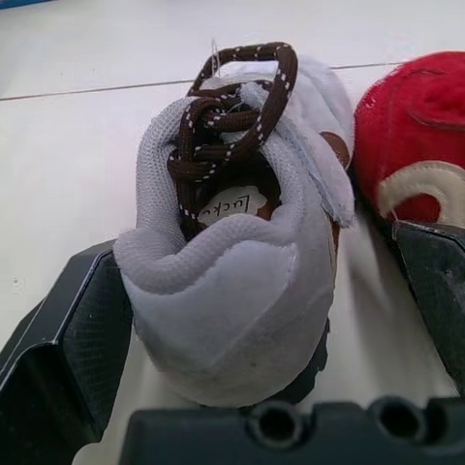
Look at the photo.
**If this photo were flipped horizontally, which side would the small red shoe @ (447, 128) be on, left or right?**
Left

**Suppose the image is a map with north at the bottom. Is the large shoe @ (227, 259) north of the small red shoe @ (447, 128)?**
Yes

**Cropping away the upper part of the picture bit by bit, which of the large shoe @ (227, 259) or the small red shoe @ (447, 128) is the last to remain?**
The large shoe

**Would taping a card over the left half of the image leave the small red shoe @ (447, 128) mostly uncovered?**
Yes

**If a fog effect that thickens with distance were added to this image, which of the large shoe @ (227, 259) or the small red shoe @ (447, 128) would stay more clearly visible?**
The large shoe

**Would the large shoe @ (227, 259) need a longer hook than the small red shoe @ (447, 128) to pull it in to the camera?**
No

